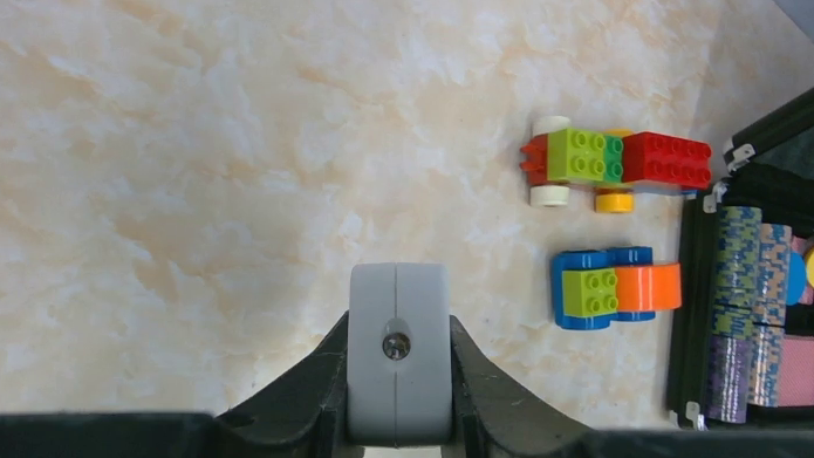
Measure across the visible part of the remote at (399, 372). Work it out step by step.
Real span ~ 3.4 cm
Opposite edges: (399, 262), (399, 446)
Span in the image = 446 - 262 = 184 px
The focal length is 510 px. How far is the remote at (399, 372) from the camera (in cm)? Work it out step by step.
Distance from the camera = focal length * real span / span in the image = 510 * 3.4 / 184 = 9.4 cm
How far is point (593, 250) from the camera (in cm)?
36.8
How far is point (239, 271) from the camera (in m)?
0.28
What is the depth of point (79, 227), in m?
0.25
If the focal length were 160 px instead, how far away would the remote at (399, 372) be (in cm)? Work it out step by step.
Distance from the camera = focal length * real span / span in the image = 160 * 3.4 / 184 = 3.0 cm
